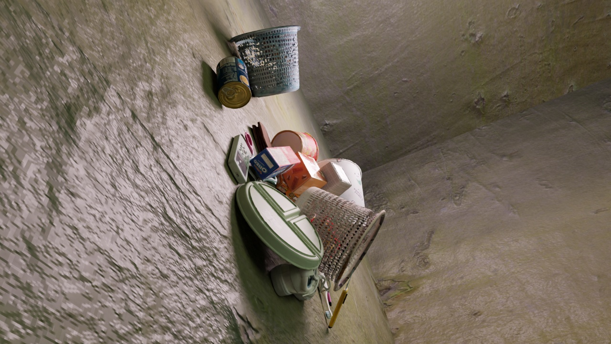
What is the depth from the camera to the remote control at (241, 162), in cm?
95.3
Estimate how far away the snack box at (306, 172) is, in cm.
126.1
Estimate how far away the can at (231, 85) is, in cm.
103.5
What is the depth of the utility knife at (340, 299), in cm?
112.6
